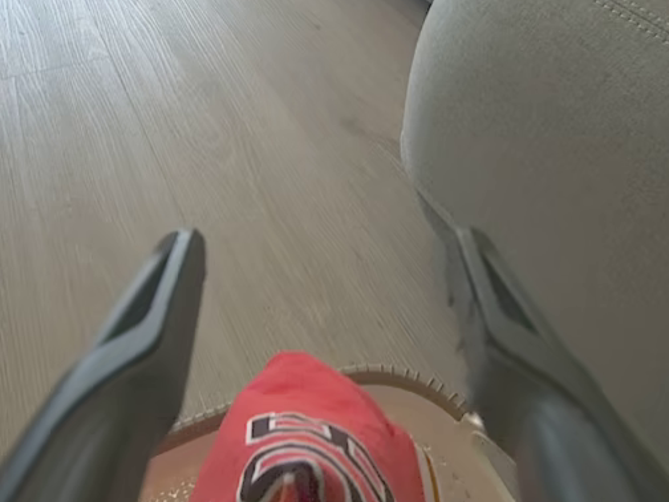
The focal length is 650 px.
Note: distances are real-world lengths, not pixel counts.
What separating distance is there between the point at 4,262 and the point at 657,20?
0.608 m

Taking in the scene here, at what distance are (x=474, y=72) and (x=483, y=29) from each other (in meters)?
0.031

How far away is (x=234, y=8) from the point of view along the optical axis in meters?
0.999

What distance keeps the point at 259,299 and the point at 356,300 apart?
0.300ft

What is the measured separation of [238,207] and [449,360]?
10.91 inches

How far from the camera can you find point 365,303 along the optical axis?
622 millimetres

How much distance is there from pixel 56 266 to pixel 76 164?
0.155 metres

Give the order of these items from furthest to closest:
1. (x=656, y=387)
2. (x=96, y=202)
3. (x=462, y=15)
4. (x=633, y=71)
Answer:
(x=96, y=202) → (x=462, y=15) → (x=656, y=387) → (x=633, y=71)

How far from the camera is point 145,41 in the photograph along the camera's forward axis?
92.8cm

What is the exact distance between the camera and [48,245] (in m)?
0.665

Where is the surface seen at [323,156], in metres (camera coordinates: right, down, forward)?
(-0.015, -0.113, 0.765)

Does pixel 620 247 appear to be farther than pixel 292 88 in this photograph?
No

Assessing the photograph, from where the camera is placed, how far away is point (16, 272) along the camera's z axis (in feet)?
2.105

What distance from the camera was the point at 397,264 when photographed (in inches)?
25.74

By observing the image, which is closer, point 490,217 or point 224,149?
point 490,217

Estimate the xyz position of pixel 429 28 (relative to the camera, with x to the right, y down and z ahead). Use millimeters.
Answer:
(75, -178, 502)

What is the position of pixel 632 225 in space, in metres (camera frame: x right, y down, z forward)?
(0.170, -0.015, 0.370)

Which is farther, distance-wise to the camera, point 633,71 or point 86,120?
point 86,120

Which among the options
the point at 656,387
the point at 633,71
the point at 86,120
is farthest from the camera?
the point at 86,120

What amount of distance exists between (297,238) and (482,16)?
1.038 ft

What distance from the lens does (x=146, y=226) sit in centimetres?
68.2

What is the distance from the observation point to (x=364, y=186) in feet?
2.399

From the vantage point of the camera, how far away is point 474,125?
1.531 feet
